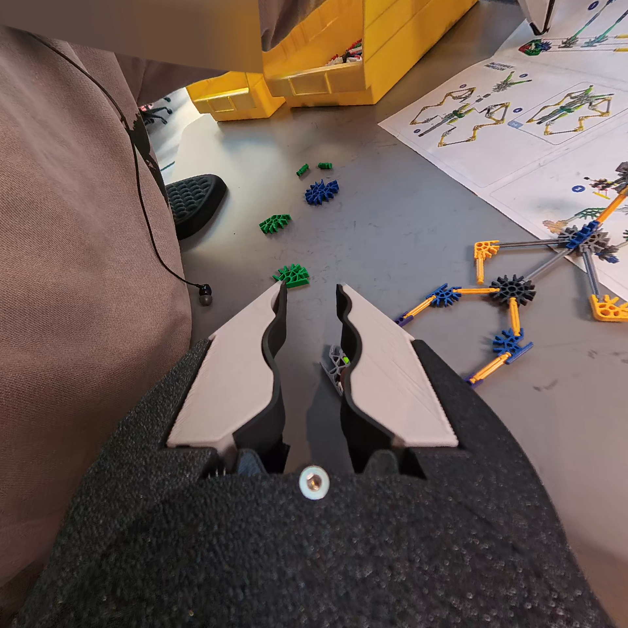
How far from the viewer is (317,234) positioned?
26.2 centimetres

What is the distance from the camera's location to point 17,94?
15.5cm

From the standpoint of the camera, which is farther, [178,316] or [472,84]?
[472,84]

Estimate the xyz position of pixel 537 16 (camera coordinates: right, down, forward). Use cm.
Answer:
(21.7, -28.9, 25.6)

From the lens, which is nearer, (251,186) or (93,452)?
(93,452)

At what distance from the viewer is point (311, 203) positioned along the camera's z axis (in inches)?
11.46

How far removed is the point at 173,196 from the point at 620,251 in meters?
0.478

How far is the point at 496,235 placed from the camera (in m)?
0.188

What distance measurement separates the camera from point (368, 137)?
31.8 cm

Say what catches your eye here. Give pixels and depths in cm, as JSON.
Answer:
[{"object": "instruction sheet", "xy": [509, 129], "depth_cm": 23.6}, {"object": "blue connector", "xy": [322, 192], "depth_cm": 28.7}, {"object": "rod-and-connector assembly", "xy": [509, 292], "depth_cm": 15.8}, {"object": "grey table", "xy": [374, 237], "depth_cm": 23.0}, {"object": "green fan-shaped connector", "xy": [293, 276], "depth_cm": 23.5}]

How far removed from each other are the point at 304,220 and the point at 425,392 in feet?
0.796

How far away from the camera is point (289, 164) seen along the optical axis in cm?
35.8

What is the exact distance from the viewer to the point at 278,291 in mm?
124

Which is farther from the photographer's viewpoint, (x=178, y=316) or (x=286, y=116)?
(x=286, y=116)

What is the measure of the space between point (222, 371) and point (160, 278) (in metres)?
0.190

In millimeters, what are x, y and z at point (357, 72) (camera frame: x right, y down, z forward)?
(52, -289, 315)

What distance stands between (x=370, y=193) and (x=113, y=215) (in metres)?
0.223

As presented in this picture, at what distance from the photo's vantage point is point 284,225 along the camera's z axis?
11.38 inches
